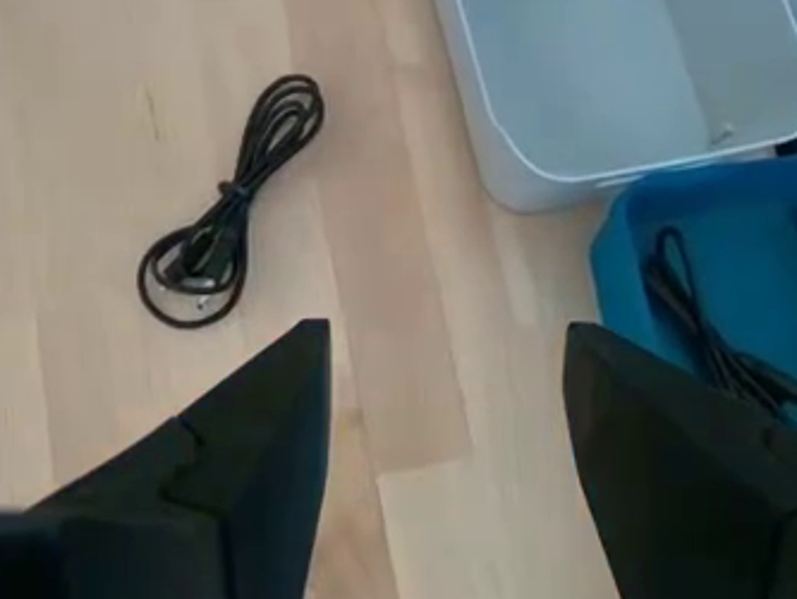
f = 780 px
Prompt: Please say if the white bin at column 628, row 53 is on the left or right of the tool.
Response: Right.

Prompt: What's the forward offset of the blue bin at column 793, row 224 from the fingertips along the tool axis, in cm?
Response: Around 27.2 centimetres.

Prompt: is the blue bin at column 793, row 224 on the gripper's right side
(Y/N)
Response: Y.

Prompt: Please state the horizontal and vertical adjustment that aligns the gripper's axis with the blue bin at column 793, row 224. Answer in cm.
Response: Right by 19.9 centimetres, then down by 8.4 centimetres.

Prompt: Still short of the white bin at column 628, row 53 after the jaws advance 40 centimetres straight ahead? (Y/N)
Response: N.

